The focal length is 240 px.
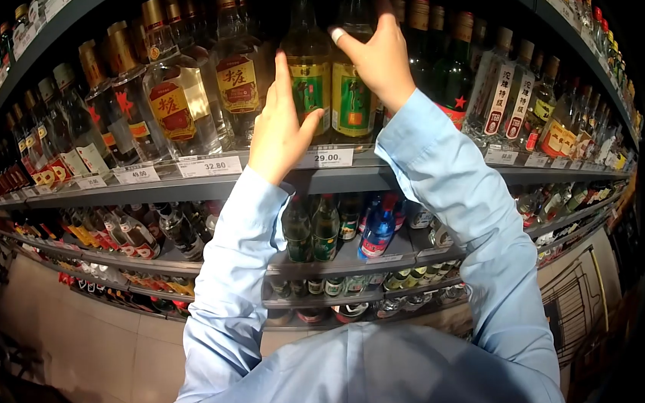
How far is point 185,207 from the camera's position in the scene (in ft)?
1.694

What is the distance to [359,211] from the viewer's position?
571mm

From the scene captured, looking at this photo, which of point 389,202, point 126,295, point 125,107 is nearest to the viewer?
point 125,107

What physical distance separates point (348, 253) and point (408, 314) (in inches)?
35.18

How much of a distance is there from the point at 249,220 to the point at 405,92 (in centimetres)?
22.4

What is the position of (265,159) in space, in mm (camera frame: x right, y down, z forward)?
(-64, -47, 257)

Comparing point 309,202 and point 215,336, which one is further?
point 309,202

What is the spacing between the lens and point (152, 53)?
0.582ft

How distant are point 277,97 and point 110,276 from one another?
115.9cm

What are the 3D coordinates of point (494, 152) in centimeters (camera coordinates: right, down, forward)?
(31.3, -8.4, 33.0)

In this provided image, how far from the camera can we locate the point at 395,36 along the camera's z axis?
0.194 m

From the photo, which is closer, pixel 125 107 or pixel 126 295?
pixel 125 107

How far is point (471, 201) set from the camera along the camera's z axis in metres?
0.223

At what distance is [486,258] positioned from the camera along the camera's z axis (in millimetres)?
231

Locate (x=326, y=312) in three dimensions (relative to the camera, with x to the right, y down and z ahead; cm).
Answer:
(3.5, 57.3, 112.1)

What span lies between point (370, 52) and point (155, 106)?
270 millimetres

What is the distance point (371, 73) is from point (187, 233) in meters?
0.543

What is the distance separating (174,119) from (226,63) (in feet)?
0.338

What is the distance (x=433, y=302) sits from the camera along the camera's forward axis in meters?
1.140

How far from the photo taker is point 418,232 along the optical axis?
66.1 cm

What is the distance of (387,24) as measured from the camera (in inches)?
7.53

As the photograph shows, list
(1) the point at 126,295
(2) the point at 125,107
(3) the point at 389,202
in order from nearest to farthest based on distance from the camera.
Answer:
(2) the point at 125,107 < (3) the point at 389,202 < (1) the point at 126,295
